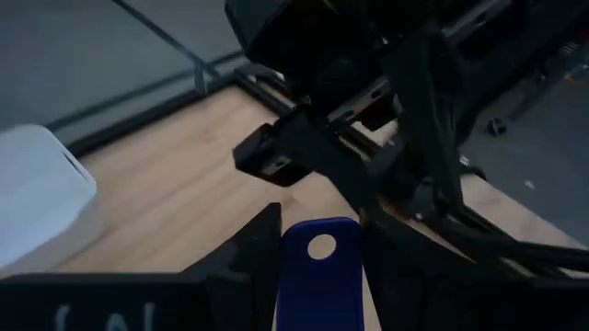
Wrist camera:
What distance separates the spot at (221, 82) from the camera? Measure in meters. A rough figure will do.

Close to 0.58 metres.

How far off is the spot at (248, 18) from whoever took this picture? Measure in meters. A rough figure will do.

About 0.14 metres from the camera.

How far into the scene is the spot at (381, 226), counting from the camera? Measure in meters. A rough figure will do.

Estimated at 0.09 metres.

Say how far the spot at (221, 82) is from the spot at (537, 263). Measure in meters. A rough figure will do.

About 0.58 metres.

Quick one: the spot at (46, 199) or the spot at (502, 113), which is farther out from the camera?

The spot at (502, 113) is further.

